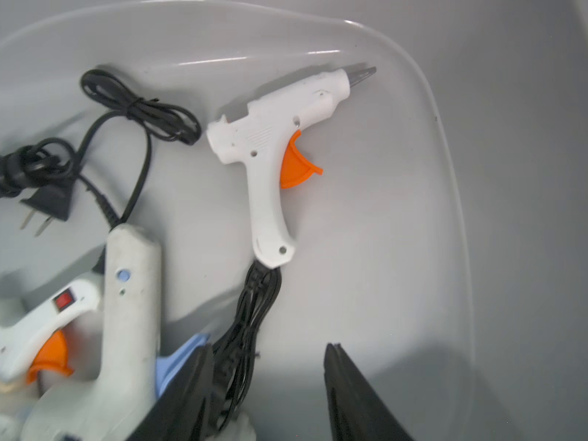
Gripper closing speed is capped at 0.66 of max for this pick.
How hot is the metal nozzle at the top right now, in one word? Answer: Can't tell; the photo doesn't show temperature.
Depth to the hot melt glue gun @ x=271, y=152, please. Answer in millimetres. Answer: 167
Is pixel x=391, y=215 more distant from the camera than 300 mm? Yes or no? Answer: no
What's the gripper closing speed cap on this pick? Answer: 0.66 of max
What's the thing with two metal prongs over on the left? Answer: a black power plug
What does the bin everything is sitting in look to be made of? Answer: It looks like smooth, glossy white or grey plastic.
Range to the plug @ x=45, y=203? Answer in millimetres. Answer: 166
